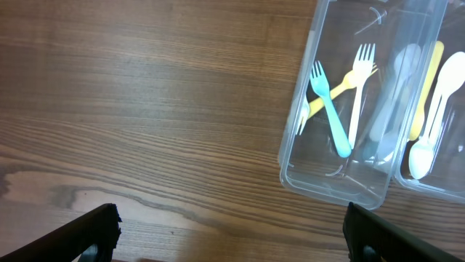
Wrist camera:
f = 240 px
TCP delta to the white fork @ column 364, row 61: right by 213 mm / up by 7 mm / forward by 322 mm
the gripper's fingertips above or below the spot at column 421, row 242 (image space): above
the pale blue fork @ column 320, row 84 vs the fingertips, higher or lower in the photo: higher
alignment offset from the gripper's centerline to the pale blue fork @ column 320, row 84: right by 143 mm / down by 28 mm
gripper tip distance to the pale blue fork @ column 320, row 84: 341 mm
